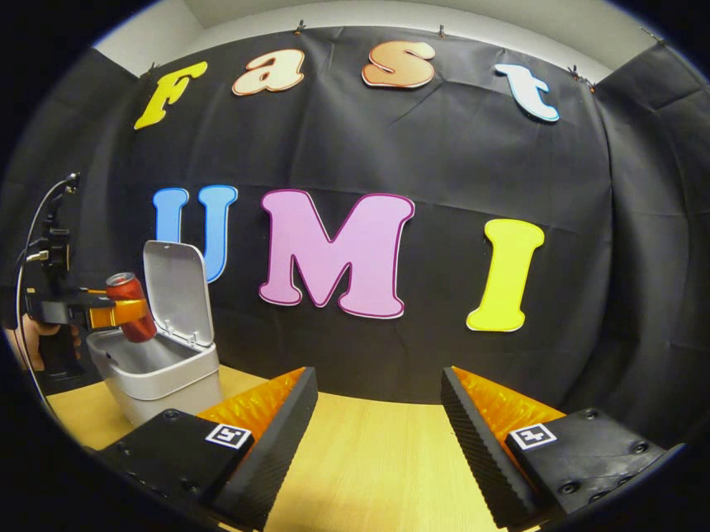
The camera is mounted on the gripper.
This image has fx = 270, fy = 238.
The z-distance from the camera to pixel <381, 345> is 59 centimetres.
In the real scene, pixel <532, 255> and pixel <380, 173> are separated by 40 centimetres, point to point.
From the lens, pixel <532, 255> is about 50 centimetres away.
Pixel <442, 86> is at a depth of 49 centimetres.
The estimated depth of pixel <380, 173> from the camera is 52 centimetres.
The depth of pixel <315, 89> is 53 centimetres.
